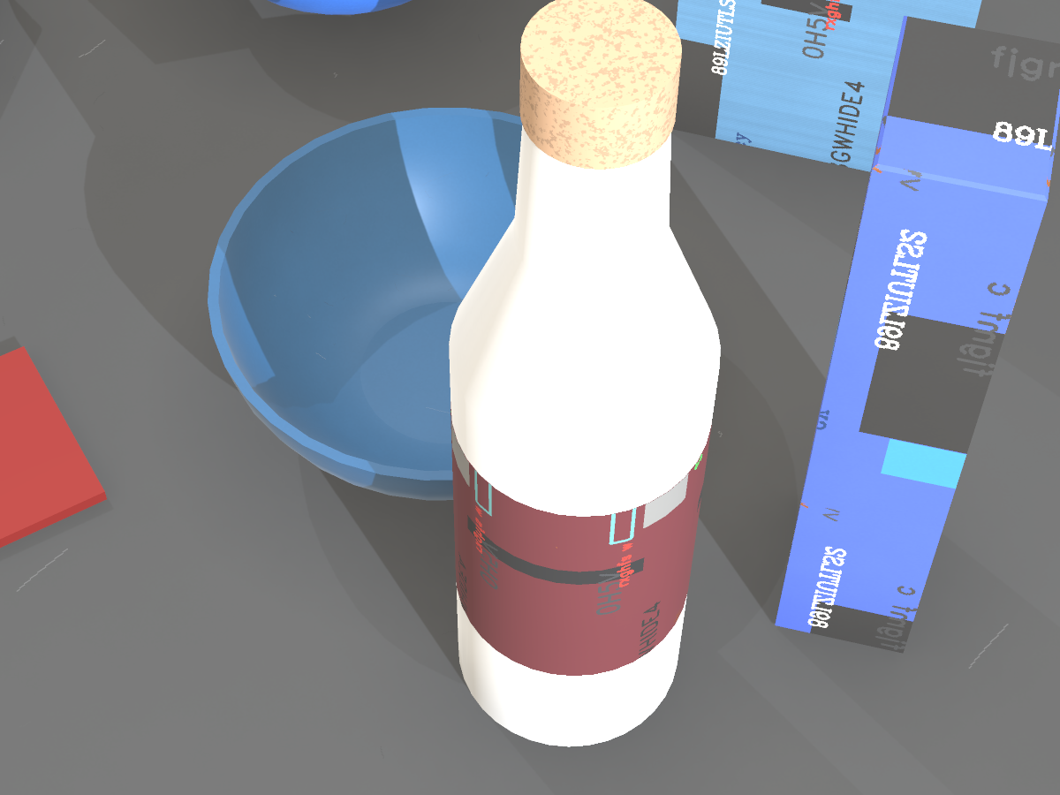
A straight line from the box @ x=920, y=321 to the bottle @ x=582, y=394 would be 80 millimetres long.
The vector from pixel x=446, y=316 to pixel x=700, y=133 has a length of 111 millimetres.
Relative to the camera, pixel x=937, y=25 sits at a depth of 462 millimetres.
